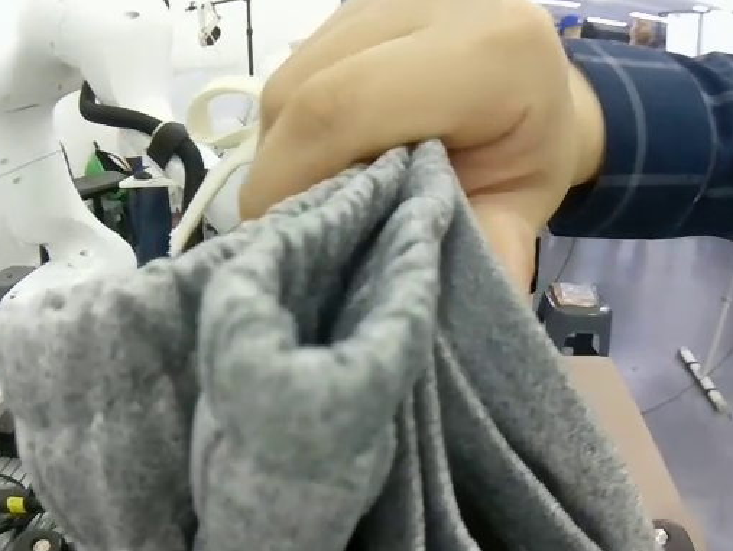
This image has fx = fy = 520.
the surface at (234,537) or the surface at (697,292) farther away = the surface at (697,292)
the surface at (622,314) distance from lens = 8.8 feet
closest to lens, the surface at (691,321) or the surface at (385,109) = the surface at (385,109)
